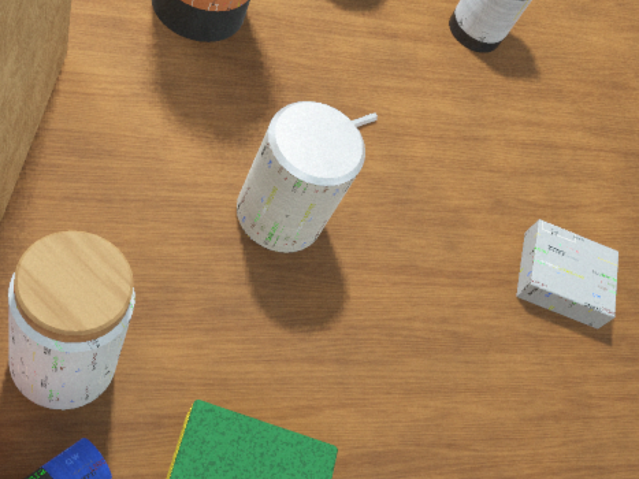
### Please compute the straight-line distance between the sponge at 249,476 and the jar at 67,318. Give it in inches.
6.8 inches.

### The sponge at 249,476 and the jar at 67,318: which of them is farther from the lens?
The sponge.

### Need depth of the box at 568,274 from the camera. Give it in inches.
29.0 inches.

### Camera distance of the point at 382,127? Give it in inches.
31.0 inches.

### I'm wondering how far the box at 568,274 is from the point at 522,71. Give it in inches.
9.9 inches.

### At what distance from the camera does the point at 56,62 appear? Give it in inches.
26.7 inches.

